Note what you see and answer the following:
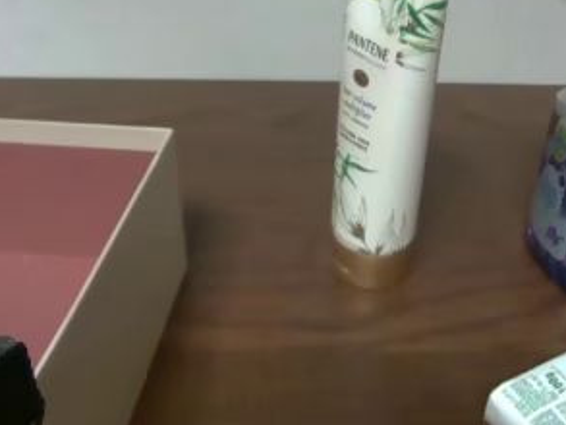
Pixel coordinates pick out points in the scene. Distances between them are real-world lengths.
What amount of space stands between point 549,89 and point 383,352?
0.395 meters

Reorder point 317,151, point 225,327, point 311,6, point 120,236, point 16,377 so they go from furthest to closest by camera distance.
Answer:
1. point 311,6
2. point 317,151
3. point 225,327
4. point 120,236
5. point 16,377

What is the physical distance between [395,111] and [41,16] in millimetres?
414

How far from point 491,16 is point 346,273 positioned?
1.097 feet

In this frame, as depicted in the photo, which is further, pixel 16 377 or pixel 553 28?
pixel 553 28

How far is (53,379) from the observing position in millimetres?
206

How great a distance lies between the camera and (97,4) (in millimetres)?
572

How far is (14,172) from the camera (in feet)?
1.161

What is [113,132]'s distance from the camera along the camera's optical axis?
0.334 meters

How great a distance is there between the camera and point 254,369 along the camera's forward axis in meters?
0.317

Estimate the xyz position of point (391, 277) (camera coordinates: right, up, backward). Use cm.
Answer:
(6.4, -3.7, -36.5)

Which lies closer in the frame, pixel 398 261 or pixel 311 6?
pixel 398 261

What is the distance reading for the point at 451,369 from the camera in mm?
315

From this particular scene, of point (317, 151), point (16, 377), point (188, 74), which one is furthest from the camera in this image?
point (188, 74)

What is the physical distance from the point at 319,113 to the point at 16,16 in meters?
0.294

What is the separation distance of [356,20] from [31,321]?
0.229 m

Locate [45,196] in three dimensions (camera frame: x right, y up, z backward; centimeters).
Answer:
(-13.2, 1.0, -36.1)

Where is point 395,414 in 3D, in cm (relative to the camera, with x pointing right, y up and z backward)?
(5.3, -9.3, -29.4)

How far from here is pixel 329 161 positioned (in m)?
0.483

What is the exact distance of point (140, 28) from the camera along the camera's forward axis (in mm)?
583

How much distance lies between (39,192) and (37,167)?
17mm

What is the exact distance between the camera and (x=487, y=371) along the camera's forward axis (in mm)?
313

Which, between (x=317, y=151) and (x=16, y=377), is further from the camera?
(x=317, y=151)
